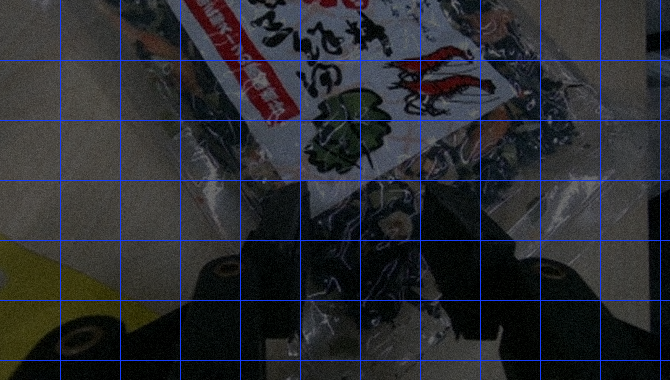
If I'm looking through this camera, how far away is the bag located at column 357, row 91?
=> 12.9 cm.
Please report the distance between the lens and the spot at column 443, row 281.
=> 8.3 cm.
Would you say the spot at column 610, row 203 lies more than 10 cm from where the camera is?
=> Yes.
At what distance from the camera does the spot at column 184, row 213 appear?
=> 12.3 cm.
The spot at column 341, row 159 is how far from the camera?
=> 12.0 cm.
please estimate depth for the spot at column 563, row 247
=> 13.4 cm.
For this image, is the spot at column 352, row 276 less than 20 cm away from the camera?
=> Yes.
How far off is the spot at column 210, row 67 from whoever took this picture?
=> 12.6 cm.
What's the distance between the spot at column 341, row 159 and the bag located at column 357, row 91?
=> 2.8 cm.
